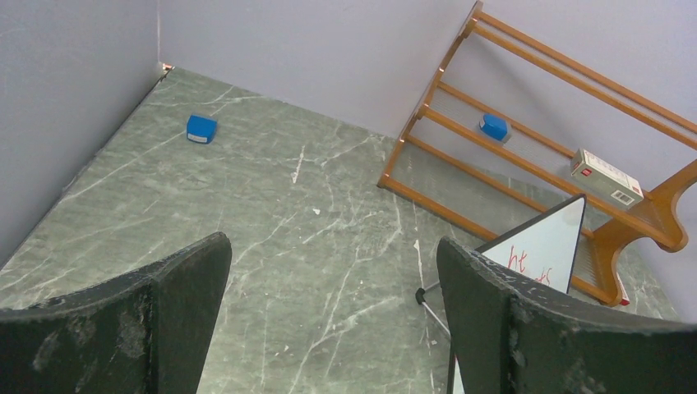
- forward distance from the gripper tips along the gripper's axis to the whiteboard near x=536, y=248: 14.9 cm
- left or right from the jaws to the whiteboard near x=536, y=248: right
